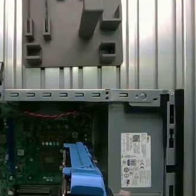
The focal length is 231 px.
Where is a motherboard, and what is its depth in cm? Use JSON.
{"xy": [33, 158], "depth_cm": 46.7}
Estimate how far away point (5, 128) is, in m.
0.465
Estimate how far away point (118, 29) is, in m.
0.483
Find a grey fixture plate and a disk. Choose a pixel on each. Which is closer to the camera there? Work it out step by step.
Grey fixture plate: at (73, 18), depth ≈ 47.9 cm
Disk: at (85, 189), depth ≈ 12.2 cm
Depths: 12.2 < 47.9
Closer: disk
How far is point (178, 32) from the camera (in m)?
0.487
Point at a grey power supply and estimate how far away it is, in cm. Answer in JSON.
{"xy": [135, 158], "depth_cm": 32.6}
